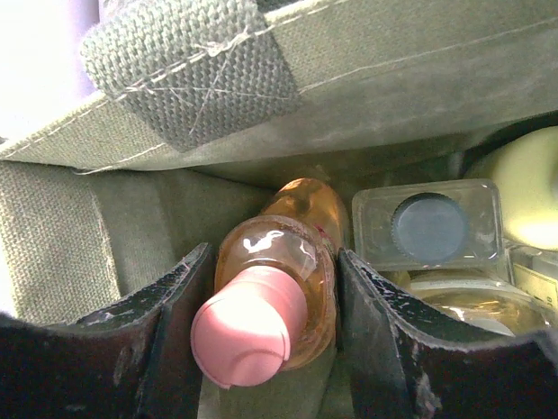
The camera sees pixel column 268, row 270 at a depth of 10.9 cm.
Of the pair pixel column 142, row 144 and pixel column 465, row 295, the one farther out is pixel column 465, row 295.
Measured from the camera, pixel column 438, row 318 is 8.1 cm away.
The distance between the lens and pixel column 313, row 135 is 12.6 cm.
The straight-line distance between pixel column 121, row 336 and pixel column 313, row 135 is 8.9 cm.
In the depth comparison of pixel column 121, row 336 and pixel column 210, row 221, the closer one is pixel column 121, row 336.
